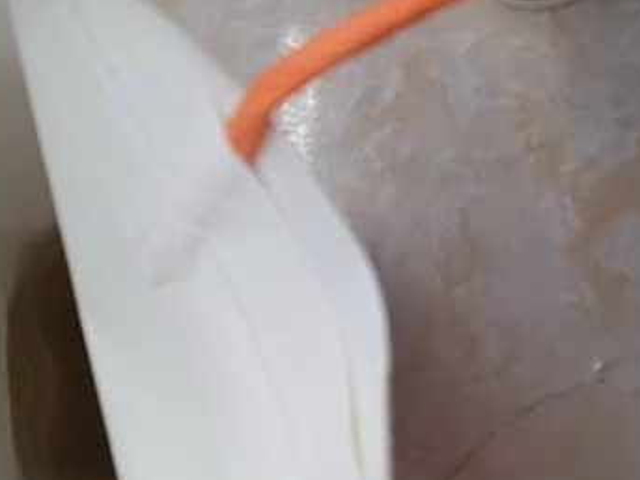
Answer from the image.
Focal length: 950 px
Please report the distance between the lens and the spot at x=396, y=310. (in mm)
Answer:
Approximately 341 mm
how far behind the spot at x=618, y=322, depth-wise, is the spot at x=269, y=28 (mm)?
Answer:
Approximately 73 mm
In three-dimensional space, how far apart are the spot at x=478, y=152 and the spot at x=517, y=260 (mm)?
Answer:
Approximately 44 mm
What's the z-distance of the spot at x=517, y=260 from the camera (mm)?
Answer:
Approximately 335 mm
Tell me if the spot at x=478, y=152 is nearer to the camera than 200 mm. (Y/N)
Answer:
N
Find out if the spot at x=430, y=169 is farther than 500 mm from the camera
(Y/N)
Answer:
N
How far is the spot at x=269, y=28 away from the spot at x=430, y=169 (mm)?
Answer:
Approximately 95 mm
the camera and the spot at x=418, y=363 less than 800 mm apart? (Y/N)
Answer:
Y
